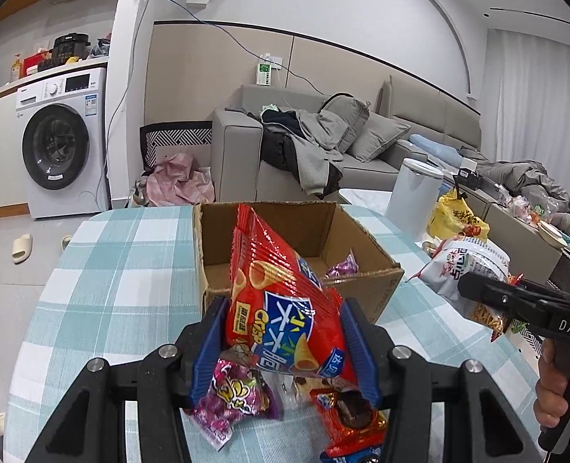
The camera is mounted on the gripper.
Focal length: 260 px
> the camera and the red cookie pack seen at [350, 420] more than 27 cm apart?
no
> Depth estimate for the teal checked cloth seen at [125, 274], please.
The depth is 31.9 cm.
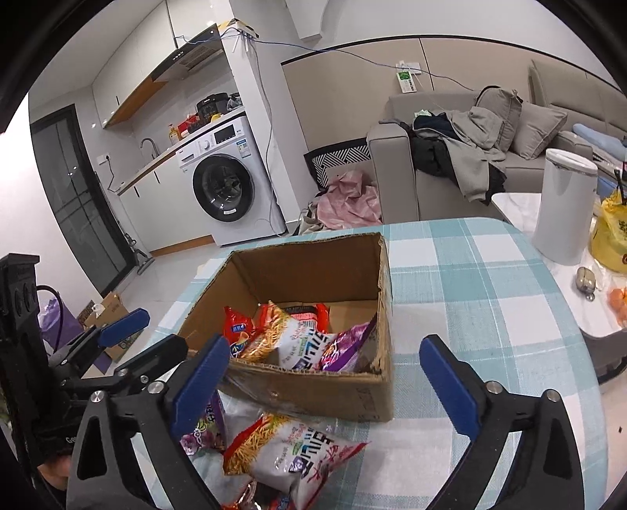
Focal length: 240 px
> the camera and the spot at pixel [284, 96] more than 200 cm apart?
no
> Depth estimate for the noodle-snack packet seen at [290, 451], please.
The depth is 12.9 cm.
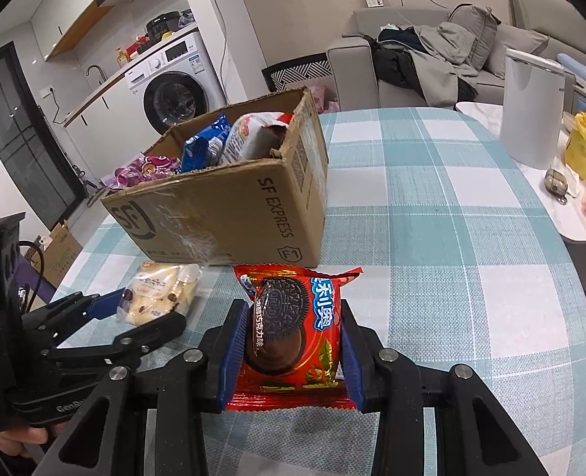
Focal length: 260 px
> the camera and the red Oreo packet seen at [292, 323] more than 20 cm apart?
no
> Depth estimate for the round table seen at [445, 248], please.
The depth is 18.6 cm.
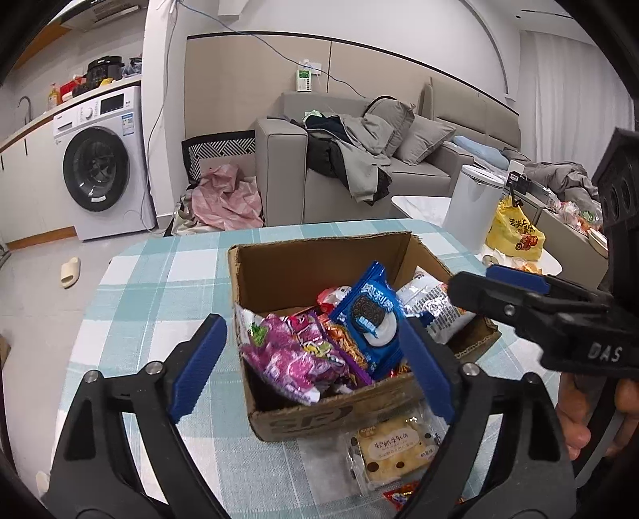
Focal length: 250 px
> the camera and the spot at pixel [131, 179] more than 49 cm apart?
yes
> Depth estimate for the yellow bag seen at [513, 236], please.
The depth is 57.9 cm.
